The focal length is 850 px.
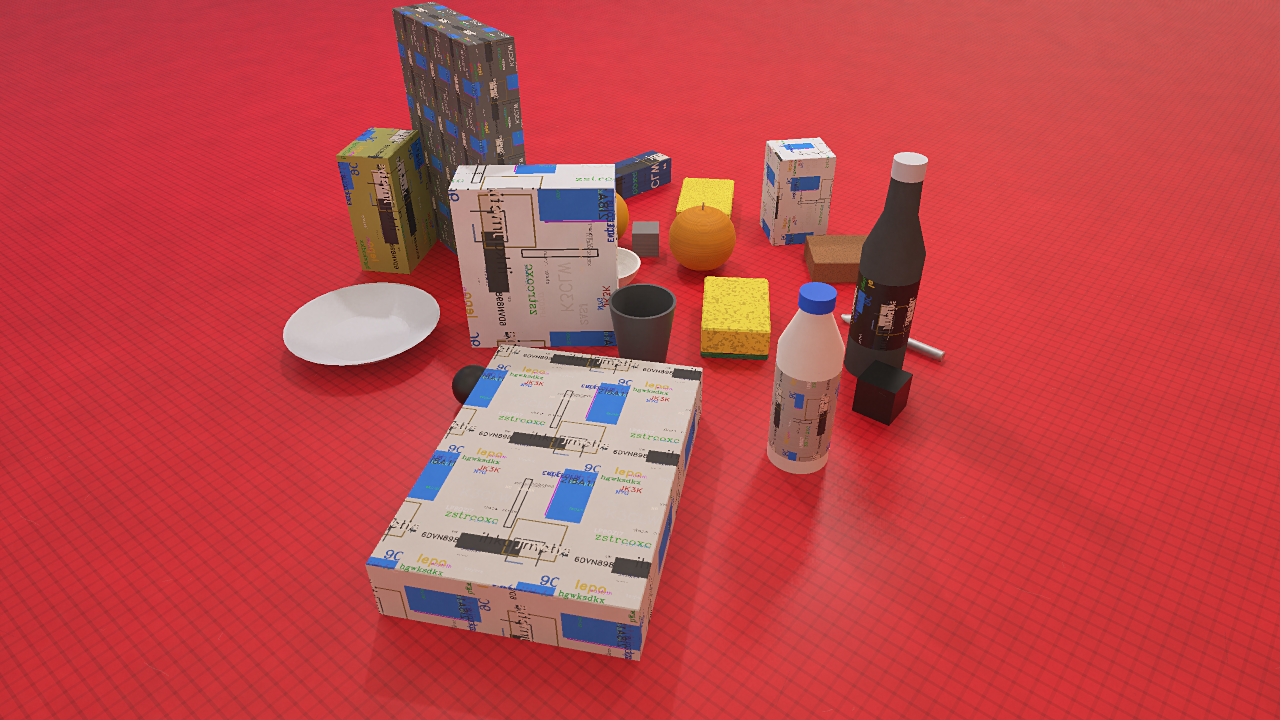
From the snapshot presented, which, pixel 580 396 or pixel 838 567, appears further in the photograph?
pixel 580 396

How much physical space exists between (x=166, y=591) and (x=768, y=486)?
1.635 feet

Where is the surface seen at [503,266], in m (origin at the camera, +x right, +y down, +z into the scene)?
(-0.141, -0.097, 0.875)

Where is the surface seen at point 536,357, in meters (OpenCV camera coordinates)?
(-0.100, -0.002, 0.820)

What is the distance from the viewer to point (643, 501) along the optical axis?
2.165 feet

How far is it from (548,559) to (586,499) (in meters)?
0.065

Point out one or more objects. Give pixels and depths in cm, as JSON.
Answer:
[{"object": "cube", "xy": [882, 392], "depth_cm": 80.5}]

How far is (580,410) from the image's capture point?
0.752 meters

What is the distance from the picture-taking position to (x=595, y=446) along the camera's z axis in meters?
0.713

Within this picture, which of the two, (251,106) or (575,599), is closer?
(575,599)

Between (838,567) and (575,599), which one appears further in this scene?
(838,567)

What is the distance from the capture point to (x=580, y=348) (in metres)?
0.932

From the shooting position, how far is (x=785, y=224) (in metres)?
1.105

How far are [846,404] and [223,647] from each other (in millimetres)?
584

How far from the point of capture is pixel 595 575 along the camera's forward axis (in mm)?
601

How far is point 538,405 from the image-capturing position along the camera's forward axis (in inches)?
29.87

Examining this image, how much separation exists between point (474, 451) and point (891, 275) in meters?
0.419

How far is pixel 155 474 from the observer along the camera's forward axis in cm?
77.4
